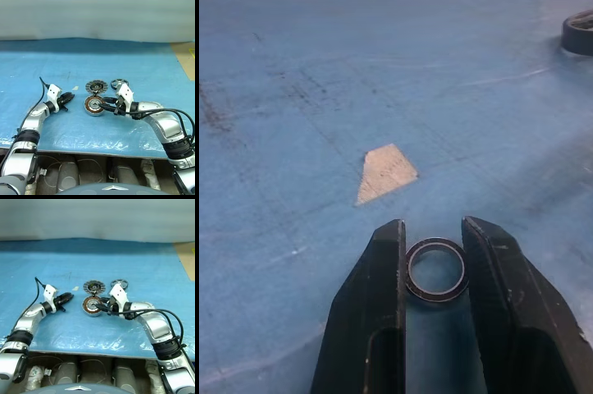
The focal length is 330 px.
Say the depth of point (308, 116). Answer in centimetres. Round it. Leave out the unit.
16
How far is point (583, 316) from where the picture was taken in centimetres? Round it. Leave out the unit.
10
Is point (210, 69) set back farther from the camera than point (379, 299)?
Yes
